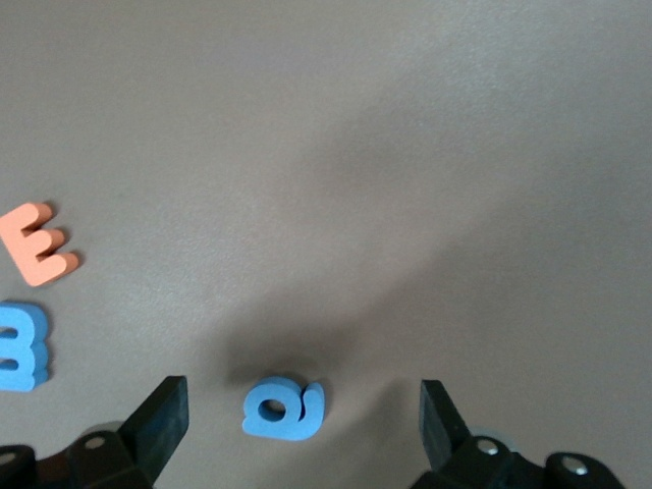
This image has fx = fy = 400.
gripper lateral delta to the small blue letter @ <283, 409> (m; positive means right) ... -0.009
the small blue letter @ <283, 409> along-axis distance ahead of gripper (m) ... 0.005
